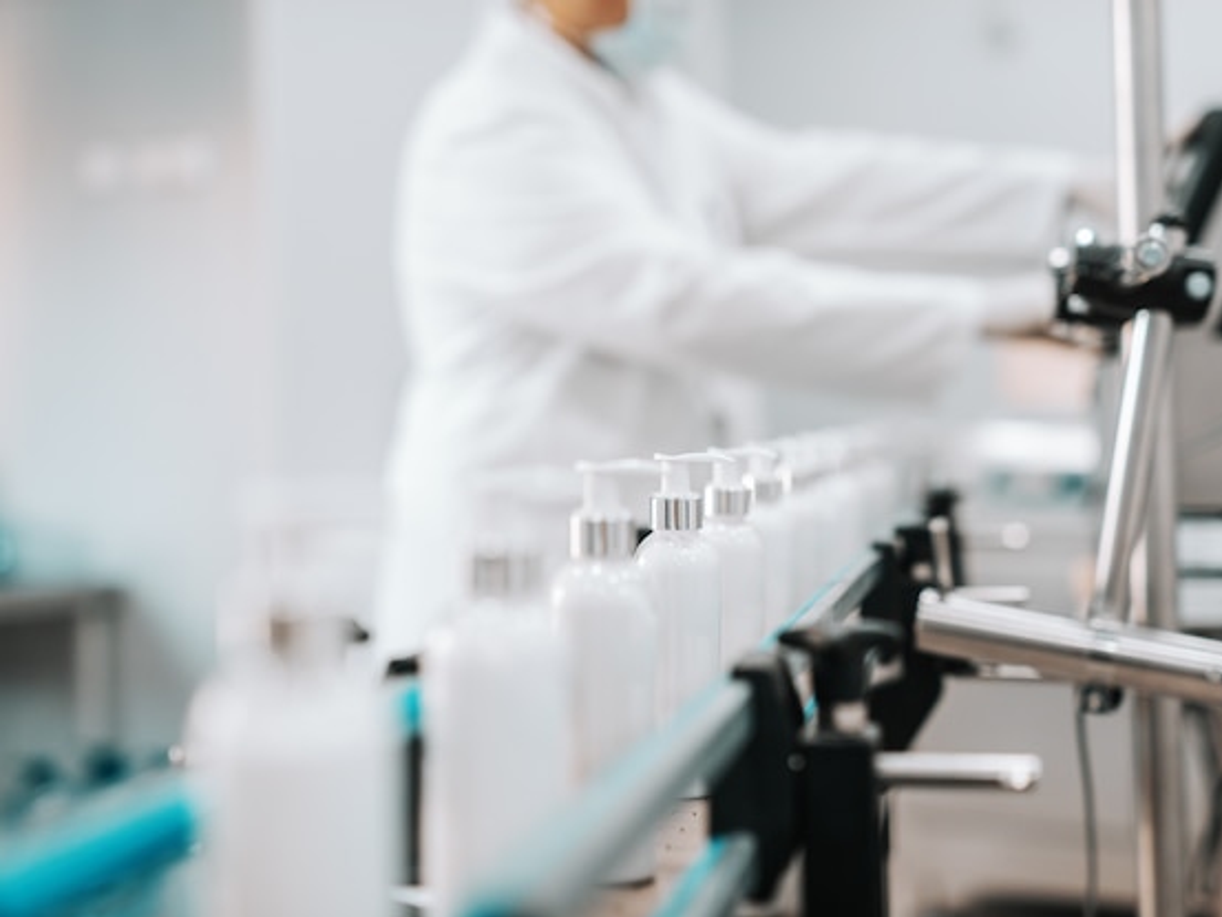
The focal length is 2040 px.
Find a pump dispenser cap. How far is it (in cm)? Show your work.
Position in the image: (606, 511)
Edge pixels: (595, 560), (619, 460)
Apparent size = sqrt((619 - 595)^2 + (560 - 460)^2) = 103 px
Real size ≈ 4.3 cm
Distance from the camera = focal length * real size / apparent size = 2040 * 4.3 / 103 = 85.2 cm
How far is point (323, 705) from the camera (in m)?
0.664
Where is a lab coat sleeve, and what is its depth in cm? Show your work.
Position in the image: (670, 279)
Edge pixels: (414, 217), (966, 354)
Apparent size = sqrt((966 - 414)^2 + (354 - 217)^2) = 569 px
Real size ≈ 56.4 cm
Distance from the camera = focal length * real size / apparent size = 2040 * 56.4 / 569 = 202.2 cm
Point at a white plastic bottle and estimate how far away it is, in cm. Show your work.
Position in the image: (611, 637)
Edge pixels: (602, 465), (619, 880)
Apparent size = sqrt((619 - 602)^2 + (880 - 465)^2) = 415 px
Real size ≈ 17.0 cm
Distance from the camera = focal length * real size / apparent size = 2040 * 17.0 / 415 = 83.6 cm
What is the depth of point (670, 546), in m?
0.910
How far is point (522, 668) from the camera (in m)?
0.741
